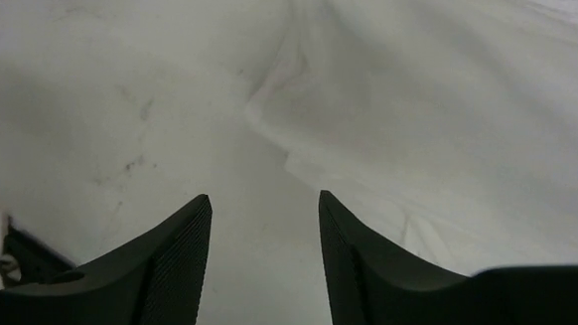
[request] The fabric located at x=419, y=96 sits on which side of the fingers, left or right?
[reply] Should be right.
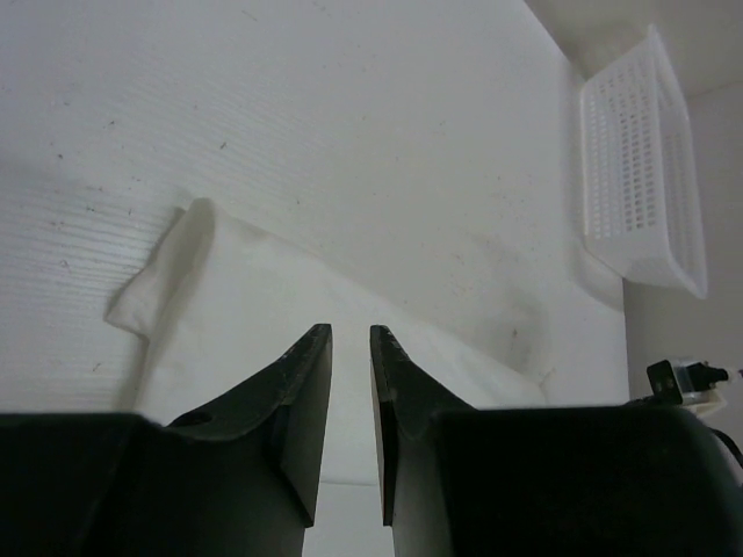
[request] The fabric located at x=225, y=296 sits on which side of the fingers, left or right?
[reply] Should be left.
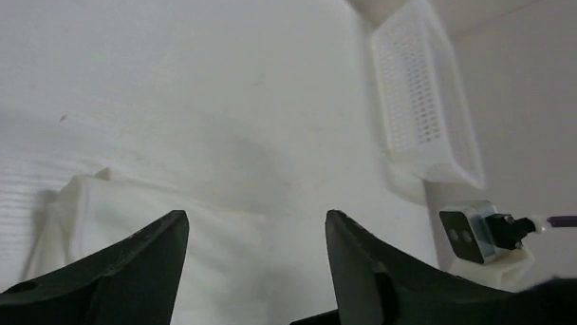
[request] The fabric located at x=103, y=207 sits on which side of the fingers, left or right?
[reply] Should be left.
